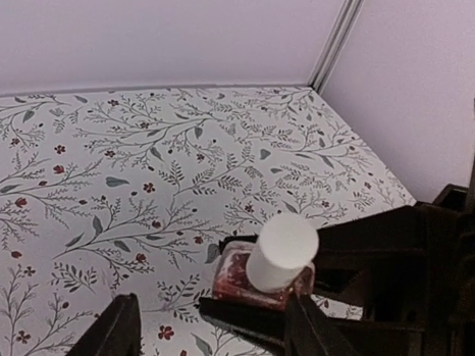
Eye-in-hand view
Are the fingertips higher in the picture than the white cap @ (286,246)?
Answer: no
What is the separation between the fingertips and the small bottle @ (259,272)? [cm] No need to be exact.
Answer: 2
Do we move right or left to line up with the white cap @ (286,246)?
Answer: right
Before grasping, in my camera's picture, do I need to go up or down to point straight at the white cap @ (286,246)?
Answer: up
